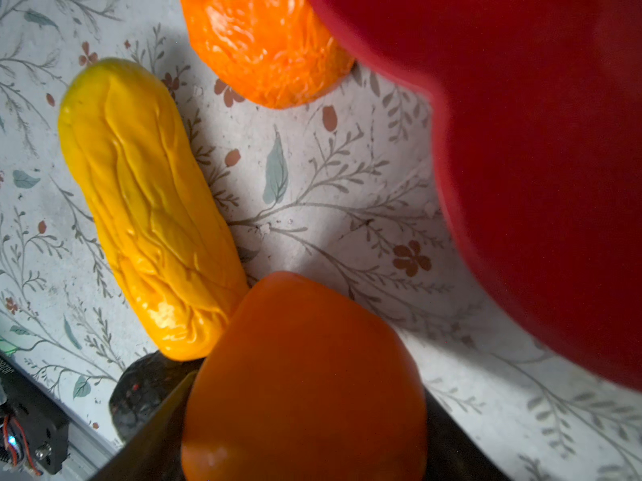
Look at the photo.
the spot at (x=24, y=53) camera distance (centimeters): 15
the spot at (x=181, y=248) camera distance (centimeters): 10
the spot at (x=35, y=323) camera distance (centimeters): 21
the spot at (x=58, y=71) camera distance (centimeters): 14
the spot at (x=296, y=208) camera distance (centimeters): 12
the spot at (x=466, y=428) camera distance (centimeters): 12
